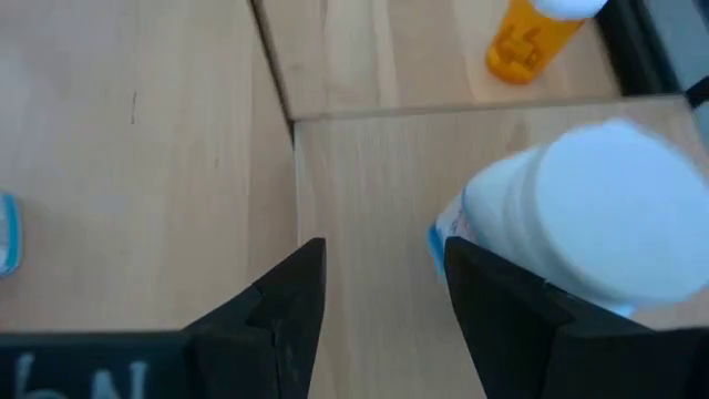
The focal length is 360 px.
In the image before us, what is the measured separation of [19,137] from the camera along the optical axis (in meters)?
0.213

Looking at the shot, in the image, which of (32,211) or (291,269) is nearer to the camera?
(291,269)

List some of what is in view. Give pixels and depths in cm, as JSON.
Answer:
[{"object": "white-capped white medicine bottle", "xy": [594, 216], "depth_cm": 7.5}]

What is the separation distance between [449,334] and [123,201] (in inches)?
7.25

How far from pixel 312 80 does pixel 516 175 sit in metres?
0.169

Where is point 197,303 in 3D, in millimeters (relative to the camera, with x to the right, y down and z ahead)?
(-79, 53, 181)

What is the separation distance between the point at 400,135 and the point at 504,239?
91 millimetres

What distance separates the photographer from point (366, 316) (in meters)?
0.135

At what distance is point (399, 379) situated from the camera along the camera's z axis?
0.127 m

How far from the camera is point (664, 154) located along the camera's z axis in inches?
3.12

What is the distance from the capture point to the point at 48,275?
0.609 feet

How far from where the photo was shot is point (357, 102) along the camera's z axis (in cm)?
22.3

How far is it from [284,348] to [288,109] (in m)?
0.179

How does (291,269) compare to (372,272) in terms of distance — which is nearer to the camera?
(291,269)

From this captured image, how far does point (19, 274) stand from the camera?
0.609ft

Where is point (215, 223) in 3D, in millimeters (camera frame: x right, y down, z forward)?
(-75, 13, 196)

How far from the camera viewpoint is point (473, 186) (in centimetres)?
10.7
